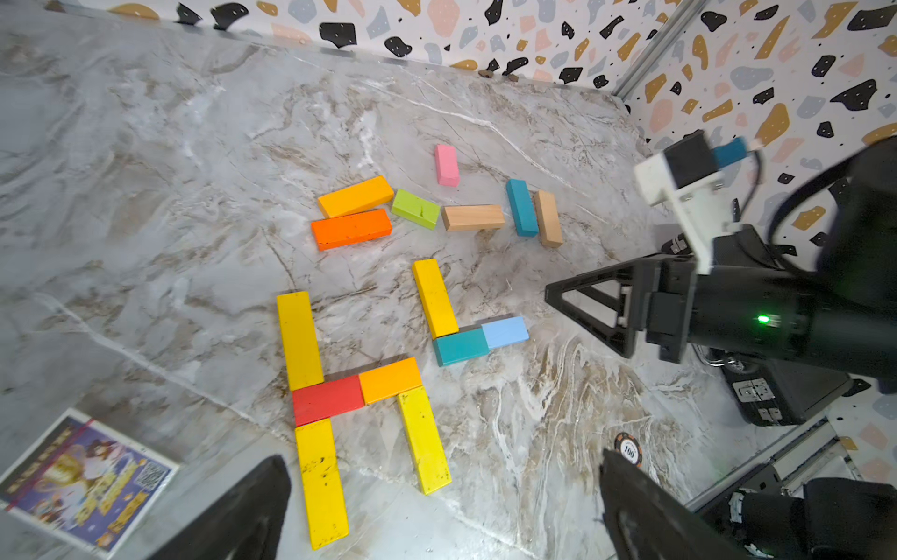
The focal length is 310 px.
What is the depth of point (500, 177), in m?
0.508
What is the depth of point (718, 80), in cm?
62.9
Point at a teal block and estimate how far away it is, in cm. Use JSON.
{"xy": [459, 346], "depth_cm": 35.5}
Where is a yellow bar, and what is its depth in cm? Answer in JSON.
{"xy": [425, 442], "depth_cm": 30.6}
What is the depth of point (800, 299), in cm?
19.1
